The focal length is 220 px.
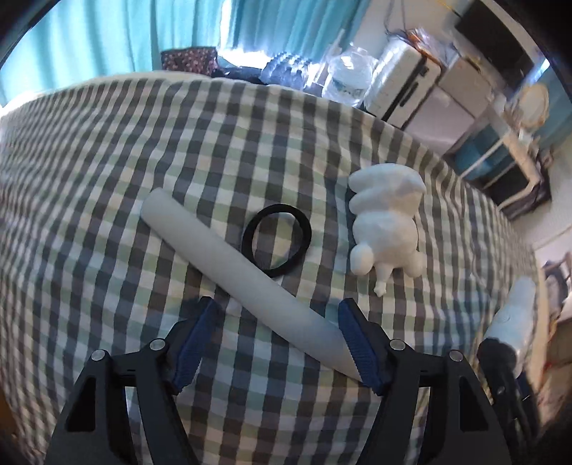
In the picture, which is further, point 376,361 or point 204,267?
point 204,267

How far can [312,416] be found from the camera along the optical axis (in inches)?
3.79

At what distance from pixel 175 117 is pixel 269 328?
15.7cm

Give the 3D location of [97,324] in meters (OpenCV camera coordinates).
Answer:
(-0.106, 0.047, 0.090)

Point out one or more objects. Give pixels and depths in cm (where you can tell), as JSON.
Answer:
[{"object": "checked cloth", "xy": [107, 179], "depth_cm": 11.5}, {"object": "long white cylinder", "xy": [229, 264], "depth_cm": 10.7}, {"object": "black ring", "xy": [276, 241]}]

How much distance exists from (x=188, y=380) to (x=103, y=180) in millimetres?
140

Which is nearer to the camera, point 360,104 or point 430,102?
point 430,102

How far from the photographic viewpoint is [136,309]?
0.10m

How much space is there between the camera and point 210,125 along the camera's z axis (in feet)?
0.44

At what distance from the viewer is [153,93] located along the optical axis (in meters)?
0.13

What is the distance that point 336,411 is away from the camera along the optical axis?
9.8cm

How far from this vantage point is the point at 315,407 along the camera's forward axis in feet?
0.32

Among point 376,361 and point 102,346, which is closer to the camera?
point 376,361

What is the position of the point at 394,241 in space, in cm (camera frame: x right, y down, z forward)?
(6.5, -0.2, 11.0)

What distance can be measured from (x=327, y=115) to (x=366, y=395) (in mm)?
195

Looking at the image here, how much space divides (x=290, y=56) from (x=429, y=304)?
1509 millimetres

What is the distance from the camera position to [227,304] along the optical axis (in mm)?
110

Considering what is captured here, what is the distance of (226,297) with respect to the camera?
11.1cm
